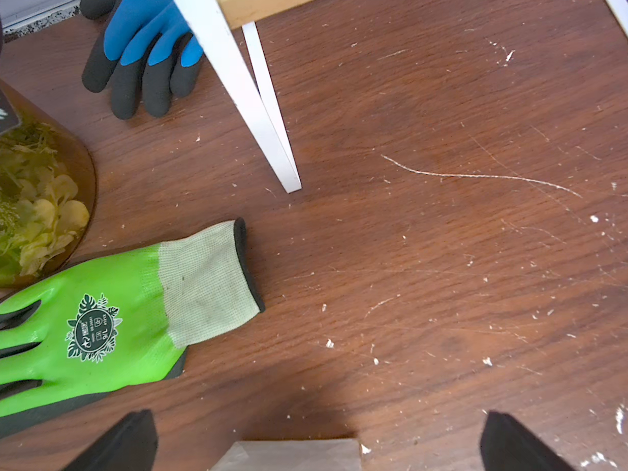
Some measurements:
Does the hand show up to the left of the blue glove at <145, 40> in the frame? no
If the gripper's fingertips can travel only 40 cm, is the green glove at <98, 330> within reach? yes
